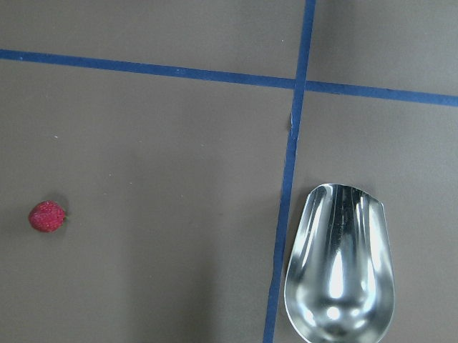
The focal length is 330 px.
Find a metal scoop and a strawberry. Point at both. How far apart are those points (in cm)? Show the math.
Metal scoop: pixel (340, 264), depth ≈ 31.1 cm
Strawberry: pixel (46, 215), depth ≈ 31.8 cm
Gap in the image plane ≈ 28.4 cm
Depth gap = 31.8 − 31.1 = 0.7 cm
Straight-line distance = √(gap in the image plane² + depth gap²) = √(28.4² + 0.7²) = 28.4 cm
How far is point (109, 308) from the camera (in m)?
0.341
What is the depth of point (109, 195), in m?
0.338
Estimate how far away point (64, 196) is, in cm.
34.1
